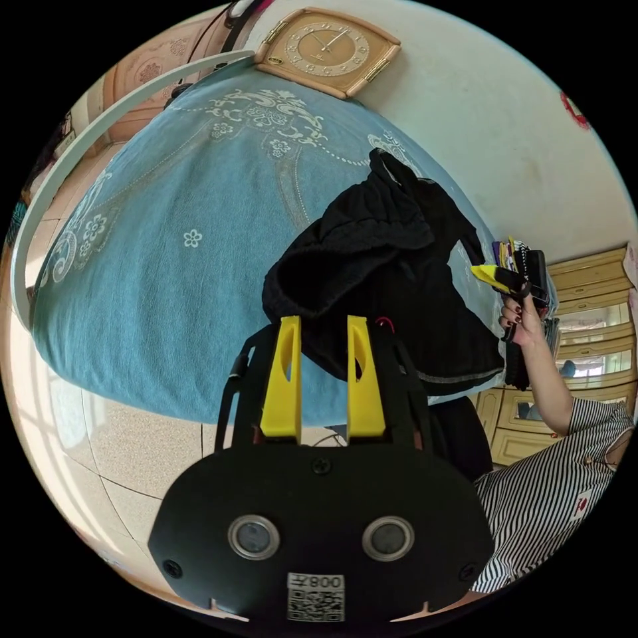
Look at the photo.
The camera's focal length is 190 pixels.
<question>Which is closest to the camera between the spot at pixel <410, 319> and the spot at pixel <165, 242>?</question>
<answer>The spot at pixel <165, 242>.</answer>
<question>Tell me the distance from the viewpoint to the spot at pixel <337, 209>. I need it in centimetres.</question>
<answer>28.1 centimeters.</answer>
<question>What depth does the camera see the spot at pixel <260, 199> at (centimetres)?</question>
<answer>23.9 centimeters.</answer>
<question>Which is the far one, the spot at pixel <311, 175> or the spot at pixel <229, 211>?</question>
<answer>The spot at pixel <311, 175>.</answer>
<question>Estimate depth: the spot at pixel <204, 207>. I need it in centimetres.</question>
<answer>19.7 centimeters.</answer>
